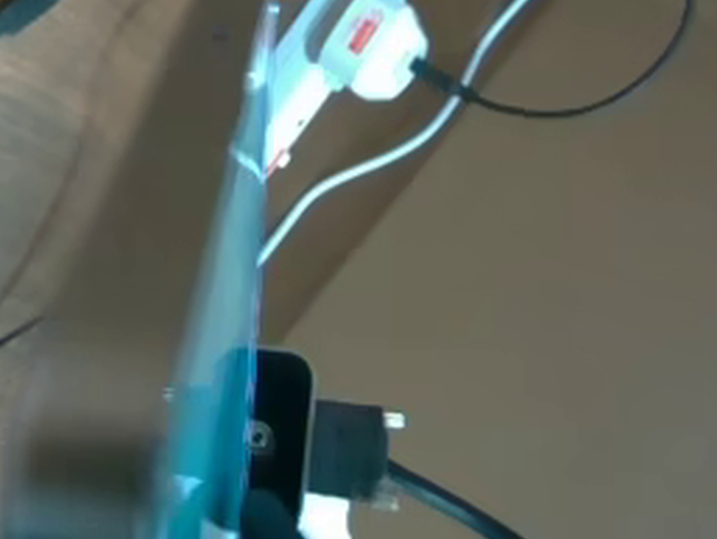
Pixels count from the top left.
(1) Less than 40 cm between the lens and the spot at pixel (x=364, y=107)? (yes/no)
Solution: No
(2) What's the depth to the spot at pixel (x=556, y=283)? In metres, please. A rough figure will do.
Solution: 0.86
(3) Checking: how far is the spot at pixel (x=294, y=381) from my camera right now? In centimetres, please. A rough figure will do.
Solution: 21
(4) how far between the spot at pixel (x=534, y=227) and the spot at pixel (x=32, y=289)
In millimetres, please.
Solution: 545
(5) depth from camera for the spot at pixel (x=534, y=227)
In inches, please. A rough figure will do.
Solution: 34
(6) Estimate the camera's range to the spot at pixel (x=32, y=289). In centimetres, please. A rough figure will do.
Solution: 43
